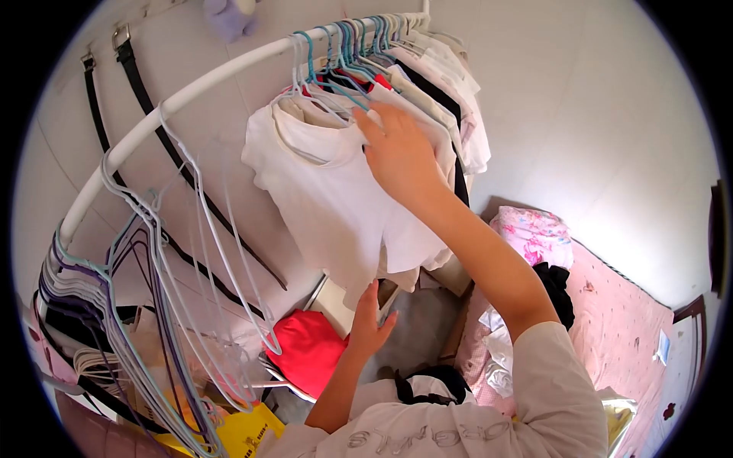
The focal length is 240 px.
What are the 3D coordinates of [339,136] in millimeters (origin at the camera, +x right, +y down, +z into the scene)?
(-42, -150, 317)

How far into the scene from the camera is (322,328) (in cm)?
95.2

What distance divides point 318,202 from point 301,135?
13.9 centimetres

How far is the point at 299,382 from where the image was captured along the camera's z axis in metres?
0.76

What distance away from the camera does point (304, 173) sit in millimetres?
412

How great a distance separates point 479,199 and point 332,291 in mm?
926

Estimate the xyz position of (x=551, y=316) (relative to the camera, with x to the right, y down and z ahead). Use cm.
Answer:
(23.7, 10.0, 22.3)

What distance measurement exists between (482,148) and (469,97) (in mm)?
144

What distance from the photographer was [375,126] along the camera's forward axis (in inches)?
9.41

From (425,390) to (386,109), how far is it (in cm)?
48.8

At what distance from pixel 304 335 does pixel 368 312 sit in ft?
2.02

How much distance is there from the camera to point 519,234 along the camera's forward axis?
0.87m

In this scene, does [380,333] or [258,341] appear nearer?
[380,333]

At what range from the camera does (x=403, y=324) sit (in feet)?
4.24

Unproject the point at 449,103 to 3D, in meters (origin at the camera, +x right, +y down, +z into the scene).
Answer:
(0.170, -0.286, 0.414)

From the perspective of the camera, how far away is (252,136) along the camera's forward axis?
1.429 ft

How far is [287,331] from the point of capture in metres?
0.89

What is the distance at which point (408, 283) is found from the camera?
0.59m

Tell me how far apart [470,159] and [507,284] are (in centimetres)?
43.5
